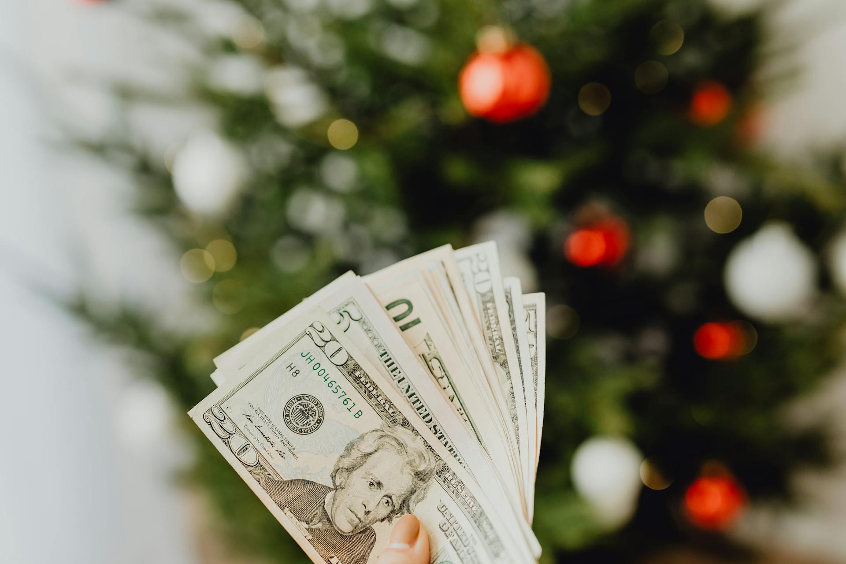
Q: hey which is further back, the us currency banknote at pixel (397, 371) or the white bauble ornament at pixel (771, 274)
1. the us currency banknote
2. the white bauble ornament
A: 2
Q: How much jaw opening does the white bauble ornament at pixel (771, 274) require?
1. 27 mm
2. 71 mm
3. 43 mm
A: 2
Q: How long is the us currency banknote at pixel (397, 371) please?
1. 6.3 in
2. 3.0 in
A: 1
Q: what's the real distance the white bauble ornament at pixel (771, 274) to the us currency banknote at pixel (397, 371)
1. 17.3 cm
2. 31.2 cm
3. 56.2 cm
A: 2
